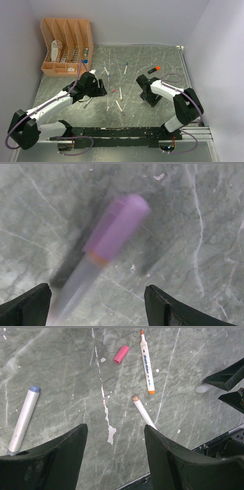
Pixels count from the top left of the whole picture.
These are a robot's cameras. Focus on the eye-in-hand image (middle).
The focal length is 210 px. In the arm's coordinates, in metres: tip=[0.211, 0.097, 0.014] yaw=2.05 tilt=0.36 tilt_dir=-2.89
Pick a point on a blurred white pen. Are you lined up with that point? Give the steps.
Blurred white pen: pixel (73, 289)
Going straight down, the gripper lands at: (96, 280)
Gap right in the image ~ -0.018 m
Gap up in the image ~ -0.006 m
Image right, in the arm's axes = (cos(yaw), sin(yaw)) = (cos(2.05), sin(2.05)) = (-0.461, 0.887)
Image up, in the arm's axes = (-sin(yaw), cos(yaw)) = (-0.887, -0.461)
Move = gap right * image right + gap up * image up = -0.018 * (-0.461, 0.887) + (-0.006) * (-0.887, -0.461) = (0.014, -0.013) m
Target = tip + move = (0.211, 0.097) + (0.014, -0.013) = (0.225, 0.084) m
Distance to move = sqrt(0.014**2 + (-0.013)**2) = 0.019 m
Lined up (within 0.02 m)? 0.019 < 0.02, so yes
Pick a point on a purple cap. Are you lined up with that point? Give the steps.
Purple cap: pixel (117, 228)
Going straight down, the gripper lands at: (96, 280)
Gap right in the image ~ 0.014 m
Gap up in the image ~ 0.042 m
Image right, in the arm's axes = (cos(yaw), sin(yaw)) = (cos(2.05), sin(2.05)) = (-0.461, 0.887)
Image up, in the arm's axes = (-sin(yaw), cos(yaw)) = (-0.887, -0.461)
Move = gap right * image right + gap up * image up = 0.014 * (-0.461, 0.887) + 0.042 * (-0.887, -0.461) = (-0.044, -0.007) m
Target = tip + move = (0.211, 0.097) + (-0.044, -0.007) = (0.167, 0.090) m
Distance to move = sqrt((-0.044)**2 + (-0.007)**2) = 0.045 m
Lined up (within 0.02 m)? 0.045 >= 0.02, so no
